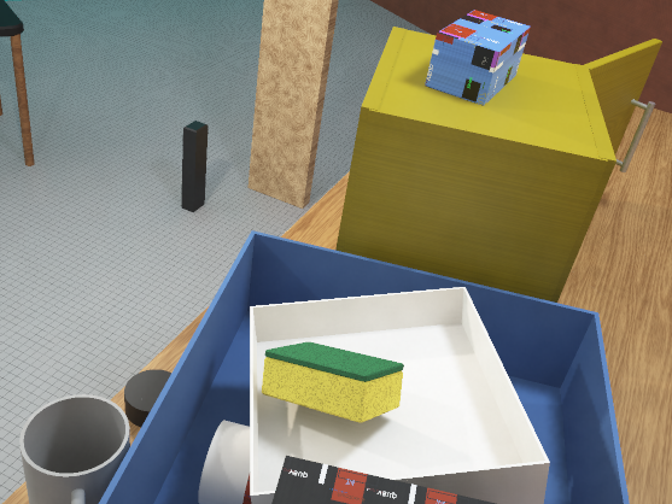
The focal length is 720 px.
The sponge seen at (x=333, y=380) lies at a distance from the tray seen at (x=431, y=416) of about 0.11 m.
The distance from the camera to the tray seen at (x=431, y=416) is 0.65 m.
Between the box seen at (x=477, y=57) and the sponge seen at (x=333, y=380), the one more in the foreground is the sponge.
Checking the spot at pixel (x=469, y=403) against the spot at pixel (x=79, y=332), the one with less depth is the spot at pixel (x=469, y=403).
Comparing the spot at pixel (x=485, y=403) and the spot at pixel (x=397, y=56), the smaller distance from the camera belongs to the spot at pixel (x=485, y=403).
